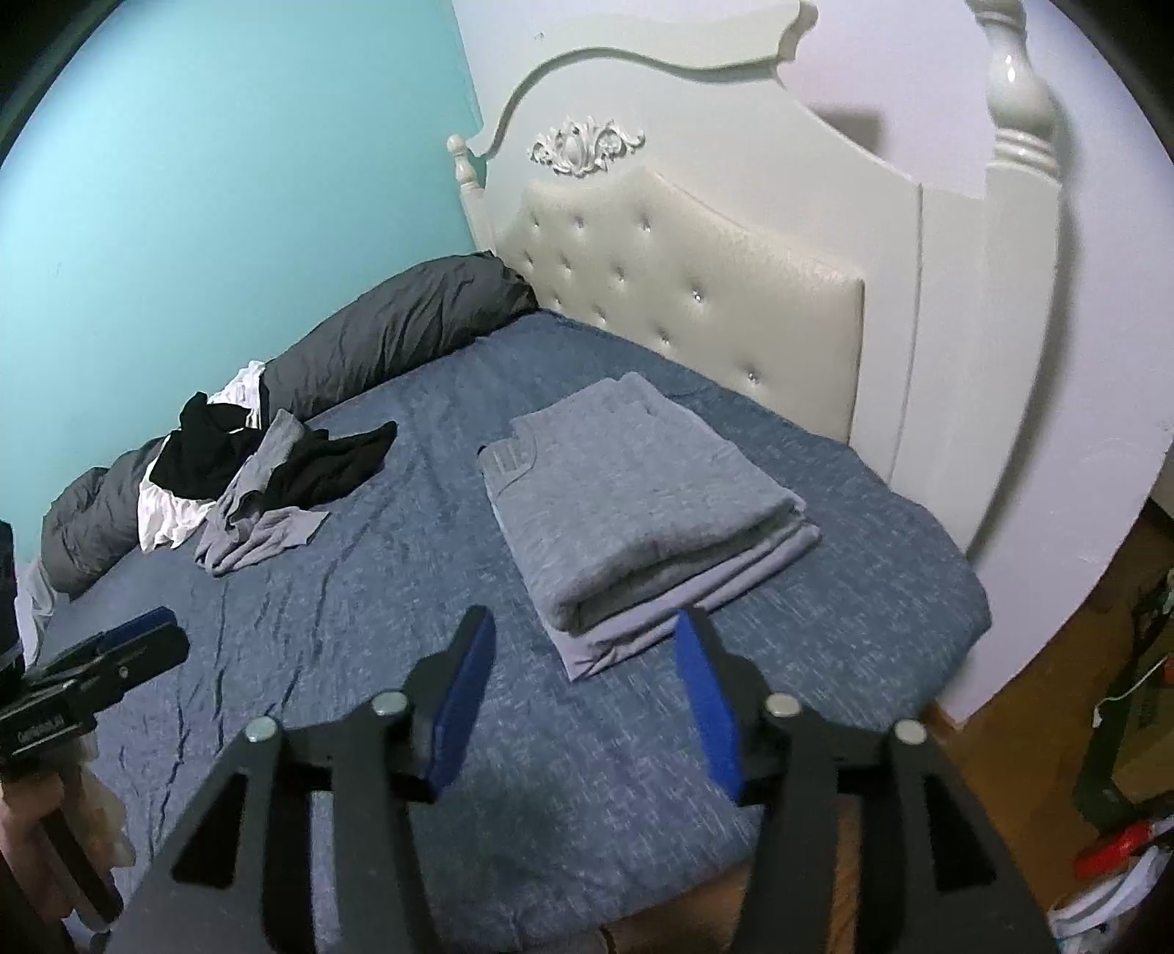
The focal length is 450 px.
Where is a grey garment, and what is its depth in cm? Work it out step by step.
Location: (617, 494)
Edge pixels: (509, 545), (725, 440)
Size in pixels = sqrt((725 - 509)^2 + (545 - 440)^2) = 240 px
True size: about 22.1 cm
Distance from the camera = focal length * true size / size in pixels = 450 * 22.1 / 240 = 41.4 cm
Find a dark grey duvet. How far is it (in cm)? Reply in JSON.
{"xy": [580, 813], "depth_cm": 27.3}
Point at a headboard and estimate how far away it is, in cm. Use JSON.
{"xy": [666, 197], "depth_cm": 49.6}
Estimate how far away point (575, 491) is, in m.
0.423
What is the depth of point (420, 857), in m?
0.260
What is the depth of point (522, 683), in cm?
37.3
